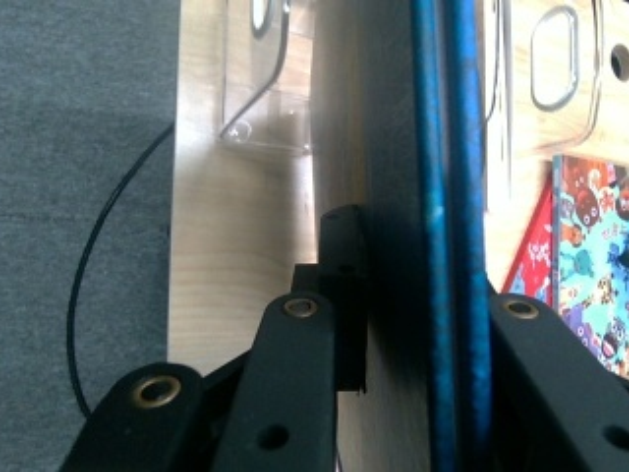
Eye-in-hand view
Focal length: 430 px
Of the two, the point at (79, 126) and the point at (333, 280), the one nearest the camera is the point at (333, 280).
Of the two, the point at (87, 59) and the point at (284, 50), the one nearest the camera is the point at (284, 50).
The distance separating the point at (79, 126) and the point at (0, 258) is roughly 11.5 inches.
The distance from the camera to the point at (154, 197) is 36.8 inches.
The z-distance from the camera to the point at (0, 258) is 32.7 inches.
In camera coordinates, the point at (56, 445) has a depth of 33.7 inches.
The estimated distance from the point at (56, 445) to the point at (333, 280) is 39.5 inches.
